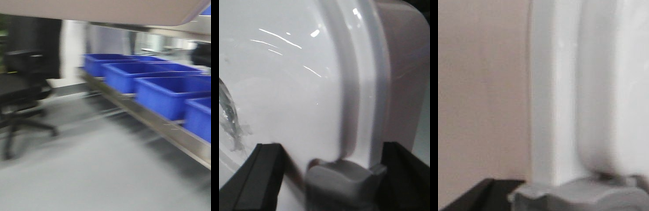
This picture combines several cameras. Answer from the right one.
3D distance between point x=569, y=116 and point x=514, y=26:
2 centimeters
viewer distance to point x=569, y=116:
9 centimeters
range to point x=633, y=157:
10 centimeters
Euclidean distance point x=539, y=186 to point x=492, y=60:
3 centimeters
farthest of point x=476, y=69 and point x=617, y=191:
point x=476, y=69
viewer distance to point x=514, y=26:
9 centimeters
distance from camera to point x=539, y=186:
9 centimeters
